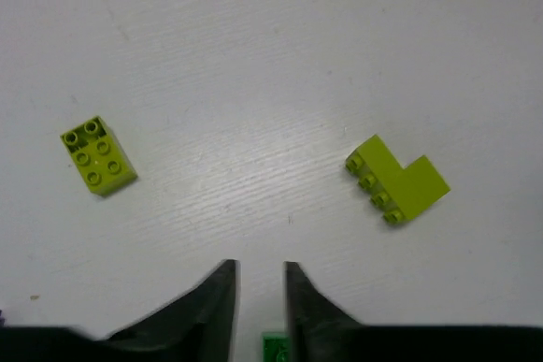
- object length the green lego near x=105, y=167 (centimeters): 5.2
- the green lego near x=105, y=167 breadth (centimeters): 3.4
